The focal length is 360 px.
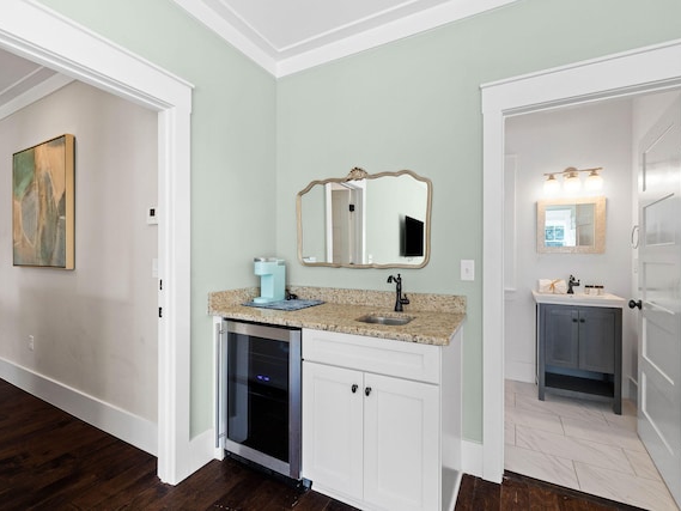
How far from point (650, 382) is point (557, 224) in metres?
1.69

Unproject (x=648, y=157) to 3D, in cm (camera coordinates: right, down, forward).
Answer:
(189, -60, 219)

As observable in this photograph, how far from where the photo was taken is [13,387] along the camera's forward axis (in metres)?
3.15

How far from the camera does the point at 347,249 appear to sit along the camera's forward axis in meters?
2.48

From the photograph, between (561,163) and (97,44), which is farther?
(561,163)

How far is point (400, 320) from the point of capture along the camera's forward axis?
6.80 ft

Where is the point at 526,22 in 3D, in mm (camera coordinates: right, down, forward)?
(1000, -1258, 1917)

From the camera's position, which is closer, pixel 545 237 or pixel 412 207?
pixel 412 207

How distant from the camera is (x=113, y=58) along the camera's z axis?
162 cm

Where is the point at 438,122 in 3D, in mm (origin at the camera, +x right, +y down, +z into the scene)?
(592, -802, 2146)

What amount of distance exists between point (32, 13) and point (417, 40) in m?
1.90

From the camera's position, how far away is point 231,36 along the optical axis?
2.29 metres

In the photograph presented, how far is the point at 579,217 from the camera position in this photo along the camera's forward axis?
10.9 ft

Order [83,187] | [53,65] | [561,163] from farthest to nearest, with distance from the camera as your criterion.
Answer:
[561,163], [83,187], [53,65]

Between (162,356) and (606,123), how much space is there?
4.02 m

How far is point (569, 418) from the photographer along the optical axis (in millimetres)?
2731

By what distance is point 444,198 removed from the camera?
2.13 meters

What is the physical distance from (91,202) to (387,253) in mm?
2108

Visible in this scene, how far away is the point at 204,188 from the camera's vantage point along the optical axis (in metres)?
2.11

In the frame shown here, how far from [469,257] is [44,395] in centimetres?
342

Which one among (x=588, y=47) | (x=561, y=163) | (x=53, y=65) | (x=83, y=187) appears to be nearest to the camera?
(x=53, y=65)

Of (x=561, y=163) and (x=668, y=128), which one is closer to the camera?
(x=668, y=128)

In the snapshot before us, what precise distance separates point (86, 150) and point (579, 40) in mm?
3132
